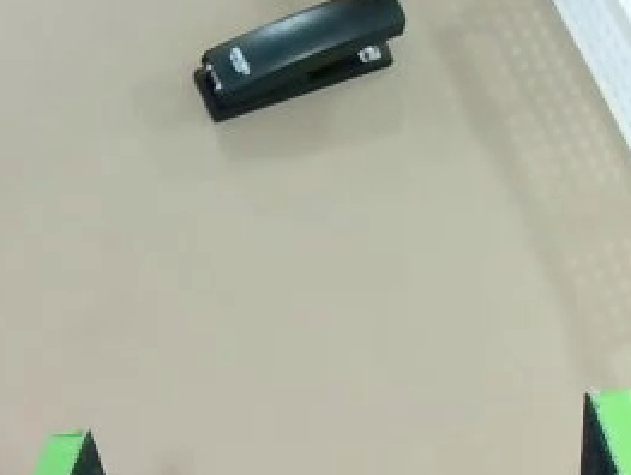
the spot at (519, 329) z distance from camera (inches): 19.4
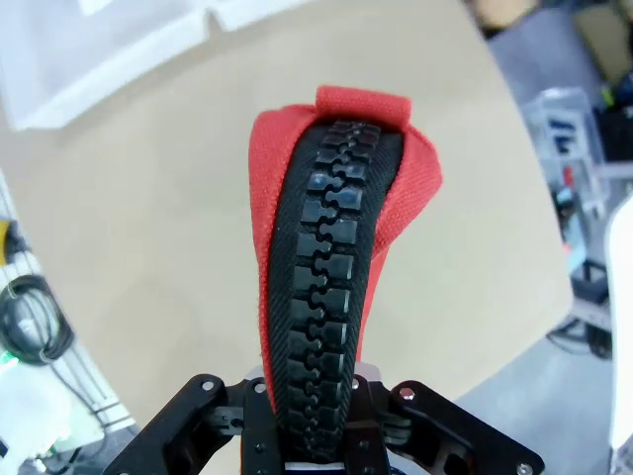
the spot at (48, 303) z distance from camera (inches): 17.3
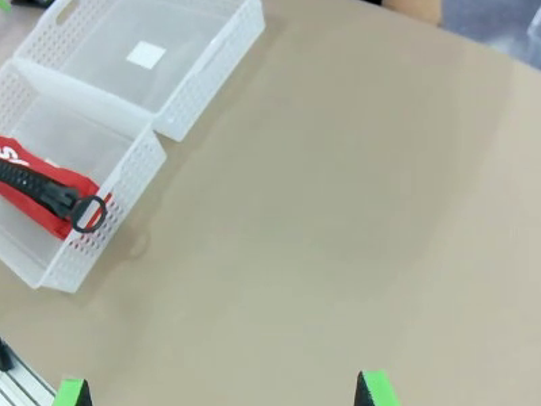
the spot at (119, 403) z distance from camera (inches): 17.9
